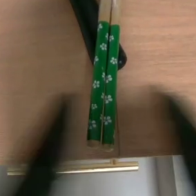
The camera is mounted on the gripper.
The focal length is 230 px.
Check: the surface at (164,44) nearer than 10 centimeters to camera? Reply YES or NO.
NO
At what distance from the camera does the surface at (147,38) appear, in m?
about 0.171 meters
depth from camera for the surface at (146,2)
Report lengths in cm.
about 17.9 centimeters
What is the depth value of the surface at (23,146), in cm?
about 15.3 centimeters
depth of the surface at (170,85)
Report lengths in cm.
about 15.9 centimeters
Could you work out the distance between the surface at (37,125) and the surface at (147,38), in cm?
about 10.3 centimeters
